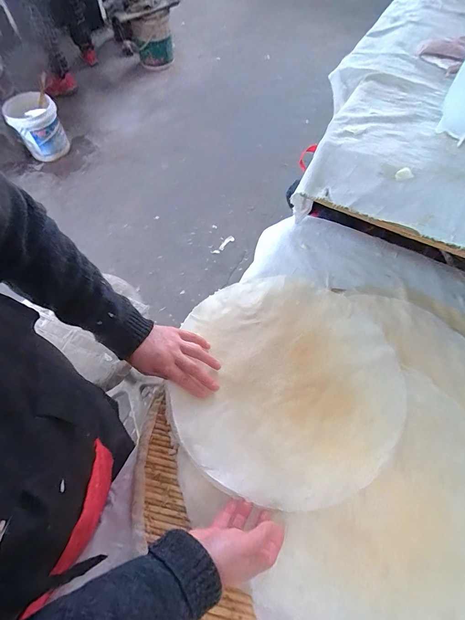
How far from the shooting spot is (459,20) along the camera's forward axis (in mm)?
790

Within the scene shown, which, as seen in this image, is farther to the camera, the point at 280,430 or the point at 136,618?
the point at 280,430

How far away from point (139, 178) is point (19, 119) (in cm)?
70.1

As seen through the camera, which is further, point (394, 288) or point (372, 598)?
point (394, 288)

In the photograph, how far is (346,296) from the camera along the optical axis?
58.0cm

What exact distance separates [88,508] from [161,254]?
1.34 m

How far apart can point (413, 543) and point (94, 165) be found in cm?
233.4

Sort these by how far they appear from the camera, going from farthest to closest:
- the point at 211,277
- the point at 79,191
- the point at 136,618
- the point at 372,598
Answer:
1. the point at 79,191
2. the point at 211,277
3. the point at 372,598
4. the point at 136,618

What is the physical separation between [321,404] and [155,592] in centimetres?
30.9

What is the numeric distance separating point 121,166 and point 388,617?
7.603 ft

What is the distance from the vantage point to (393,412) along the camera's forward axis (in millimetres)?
471

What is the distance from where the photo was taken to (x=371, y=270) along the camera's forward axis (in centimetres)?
62.6

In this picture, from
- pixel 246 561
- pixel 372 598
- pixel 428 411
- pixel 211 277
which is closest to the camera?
pixel 246 561

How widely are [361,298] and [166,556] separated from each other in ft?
1.57

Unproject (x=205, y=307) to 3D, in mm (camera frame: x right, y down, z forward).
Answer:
(-47, -5, 560)

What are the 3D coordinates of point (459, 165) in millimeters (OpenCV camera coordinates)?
(364, -232, 512)

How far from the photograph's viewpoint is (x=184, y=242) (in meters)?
1.62

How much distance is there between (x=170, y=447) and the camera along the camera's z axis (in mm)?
470

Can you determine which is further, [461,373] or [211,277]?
[211,277]

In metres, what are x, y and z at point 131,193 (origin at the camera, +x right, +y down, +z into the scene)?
(-0.611, -0.708, 1.936)

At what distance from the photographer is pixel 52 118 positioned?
188.0cm

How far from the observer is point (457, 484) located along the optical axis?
428 mm

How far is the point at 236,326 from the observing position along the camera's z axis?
55.4 cm
